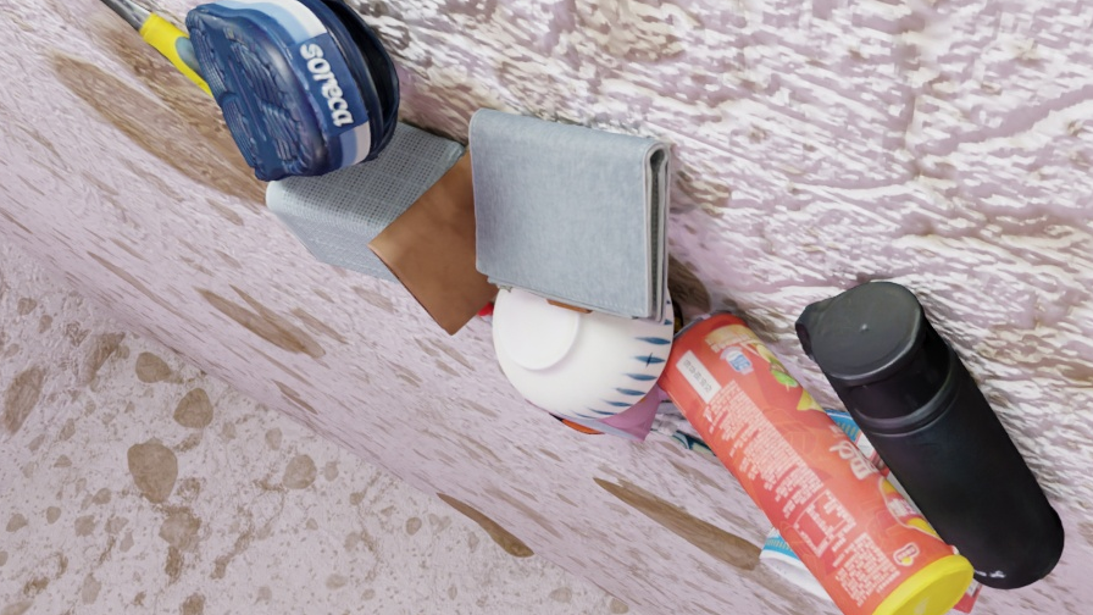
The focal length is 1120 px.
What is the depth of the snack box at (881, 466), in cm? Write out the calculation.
Edges: (859, 429), (970, 613)
True size across the line of sight ≈ 14.1 cm
Size in the image = √((970 − 859)² + (613 − 429)²) = 215 px
Distance from the camera = focal length × true size ÷ size in the image = 1120 × 14.1 ÷ 215 = 73.5 cm
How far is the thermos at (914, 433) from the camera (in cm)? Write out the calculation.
Edges: (838, 293), (1042, 579)
True size across the line of sight ≈ 20.0 cm
Size in the image = √((1042 − 838)² + (579 − 293)²) = 351 px
Distance from the camera = focal length × true size ÷ size in the image = 1120 × 20.0 ÷ 351 = 63.8 cm
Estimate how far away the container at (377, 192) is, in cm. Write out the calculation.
Edges: (404, 123), (331, 265)
True size across the line of sight ≈ 10.5 cm
Size in the image = √((404 − 331)² + (265 − 123)²) = 160 px
Distance from the camera = focal length × true size ÷ size in the image = 1120 × 10.5 ÷ 160 = 73.5 cm
